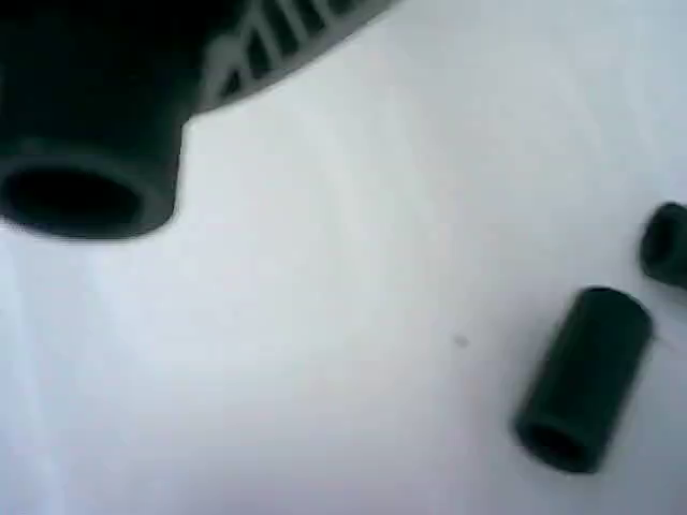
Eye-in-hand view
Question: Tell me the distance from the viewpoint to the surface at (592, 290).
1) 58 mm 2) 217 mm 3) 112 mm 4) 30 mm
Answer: 2) 217 mm

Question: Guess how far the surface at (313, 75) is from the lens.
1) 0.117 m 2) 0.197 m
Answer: 2) 0.197 m

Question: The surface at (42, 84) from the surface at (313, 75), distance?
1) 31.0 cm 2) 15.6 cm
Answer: 2) 15.6 cm

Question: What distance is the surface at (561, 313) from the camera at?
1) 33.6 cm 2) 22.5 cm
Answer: 2) 22.5 cm

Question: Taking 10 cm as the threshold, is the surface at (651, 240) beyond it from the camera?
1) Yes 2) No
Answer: 1) Yes

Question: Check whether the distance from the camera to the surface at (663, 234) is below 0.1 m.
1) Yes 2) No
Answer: 2) No

